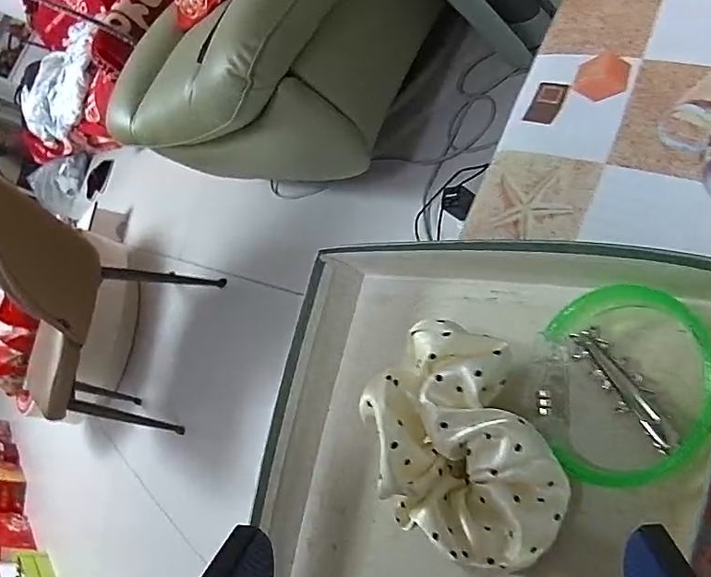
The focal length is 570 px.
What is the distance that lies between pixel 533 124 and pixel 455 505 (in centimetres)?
19.0

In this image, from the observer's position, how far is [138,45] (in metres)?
1.428

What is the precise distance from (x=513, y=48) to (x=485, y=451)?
1002 millimetres

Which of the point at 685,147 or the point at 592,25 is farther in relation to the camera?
the point at 592,25

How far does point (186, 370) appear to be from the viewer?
167.6 cm

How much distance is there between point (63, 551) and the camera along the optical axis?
226.5cm

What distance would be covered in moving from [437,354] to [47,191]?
4514 mm

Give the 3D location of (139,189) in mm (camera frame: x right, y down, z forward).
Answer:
(-1059, -508, 2630)

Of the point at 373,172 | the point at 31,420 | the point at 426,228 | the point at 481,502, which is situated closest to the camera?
the point at 481,502

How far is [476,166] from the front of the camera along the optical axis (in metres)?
1.073

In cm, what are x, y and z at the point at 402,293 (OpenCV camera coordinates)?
(2.4, 0.2, 29.5)

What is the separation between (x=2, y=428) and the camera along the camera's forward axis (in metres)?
3.808

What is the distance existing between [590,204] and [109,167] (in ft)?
11.702

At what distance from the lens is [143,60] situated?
1.376 m

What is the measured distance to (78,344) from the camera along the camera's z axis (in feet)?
4.466

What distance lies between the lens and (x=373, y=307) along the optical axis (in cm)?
30.7

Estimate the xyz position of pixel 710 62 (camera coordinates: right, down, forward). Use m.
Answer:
(0.155, -0.113, 0.211)

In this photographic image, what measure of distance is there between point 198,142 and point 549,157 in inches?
44.13

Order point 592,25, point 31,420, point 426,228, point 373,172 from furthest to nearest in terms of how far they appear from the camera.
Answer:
point 31,420
point 373,172
point 426,228
point 592,25

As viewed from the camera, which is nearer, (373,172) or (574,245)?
(574,245)

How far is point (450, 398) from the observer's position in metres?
0.201

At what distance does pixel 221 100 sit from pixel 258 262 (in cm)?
70.6
